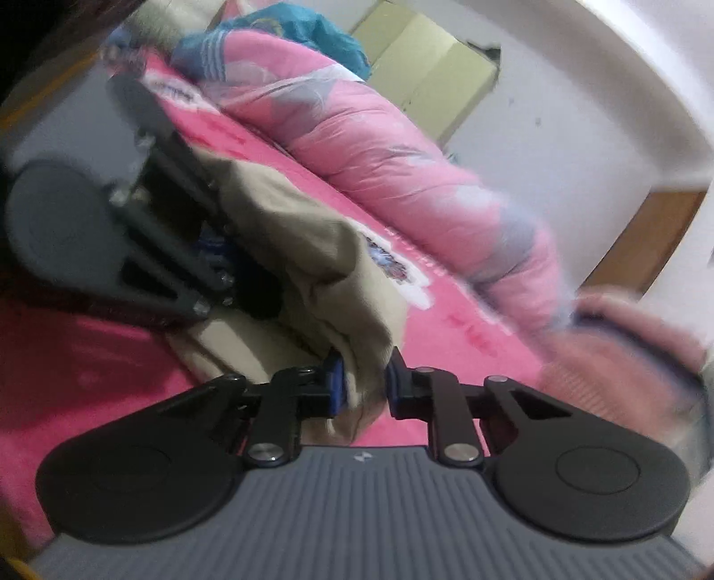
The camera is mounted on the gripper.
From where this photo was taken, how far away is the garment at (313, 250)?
I'd estimate 129 millimetres.

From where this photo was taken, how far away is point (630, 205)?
Estimated at 2059 millimetres.

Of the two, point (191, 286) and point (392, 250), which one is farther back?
Point (392, 250), I'd say.

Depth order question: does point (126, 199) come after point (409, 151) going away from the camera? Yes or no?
No.

